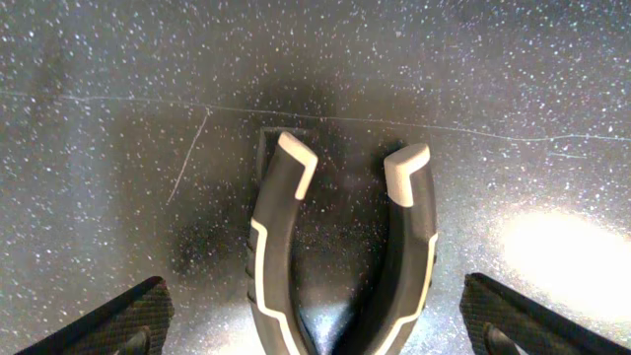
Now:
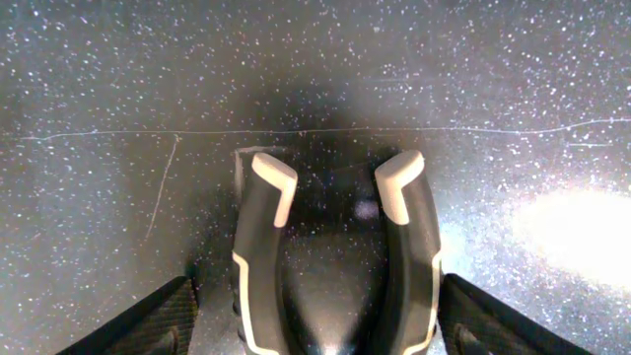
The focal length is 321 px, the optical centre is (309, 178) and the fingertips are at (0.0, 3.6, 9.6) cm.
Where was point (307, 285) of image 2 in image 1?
[312, 259]
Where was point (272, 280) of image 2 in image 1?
[286, 248]
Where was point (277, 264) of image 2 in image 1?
[291, 234]
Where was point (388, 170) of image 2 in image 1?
[399, 158]
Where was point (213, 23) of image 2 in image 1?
[253, 10]
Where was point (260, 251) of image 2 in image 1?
[278, 221]
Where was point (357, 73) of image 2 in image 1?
[377, 70]
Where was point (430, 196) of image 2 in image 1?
[432, 185]
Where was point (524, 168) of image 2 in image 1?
[511, 170]
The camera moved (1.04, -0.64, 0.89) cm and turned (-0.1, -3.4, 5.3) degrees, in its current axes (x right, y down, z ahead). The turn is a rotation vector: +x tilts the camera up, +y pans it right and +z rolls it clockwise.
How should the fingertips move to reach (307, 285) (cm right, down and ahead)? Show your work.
Same point in image 1: (312, 259)
Lens distortion: small
Without the rotation = (312, 259) rotated by (0.1, 3.4, -5.3) degrees = (339, 257)
Disparity in x = 339 − 307 = 32 px
Pixels from centre = 339 − 309 = 30 px
Depth = (focal length × move right − pixels from centre × move ahead) / disparity = (321 × 1.04 − 30 × 0.89) / 32 = (333.84 − 26.7) / 32 = 307.14 / 32 = 9.6 cm
Right of the camera = (x − centre x) × depth / focal length = (307 − 309) × 9.6 / 321 = -0.1 cm
Down from the camera = (y − centre y) × depth / focal length = (285 − 178) × 9.6 / 321 = 3.2 cm
From the fingertips = (right, down, depth) − fingertips = (-0.1, 3.2, 9.6) − (0.0, 3.6, 9.6) = (-0.1, -0.4, 0.0) cm
Between the fingers? yes
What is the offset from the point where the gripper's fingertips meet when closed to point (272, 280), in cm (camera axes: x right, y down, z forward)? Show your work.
Same point in image 1: (286, 248)
Lens distortion: small
Without the rotation = (286, 248) rotated by (0.1, 3.4, -5.3) degrees = (312, 248)
Disparity in x = 312 − 272 = 40 px
Pixels from centre = 312 − 309 = 3 px
Depth = (focal length × move right − pixels from centre × move ahead) / disparity = (321 × 1.04 − 3 × 0.89) / 40 = (333.84 − 2.67) / 40 = 331.17 / 40 = 8.3 cm
Right of the camera = (x − centre x) × depth / focal length = (272 − 309) × 8.3 / 321 = -1.0 cm
Down from the camera = (y − centre y) × depth / focal length = (280 − 178) × 8.3 / 321 = 2.6 cm
From the fingertips = (right, down, depth) − fingertips = (-1.0, 2.6, 8.3) − (0.0, 3.6, 9.6) = (-1.0, -1.0, -1.3) cm
Between the fingers? maybe
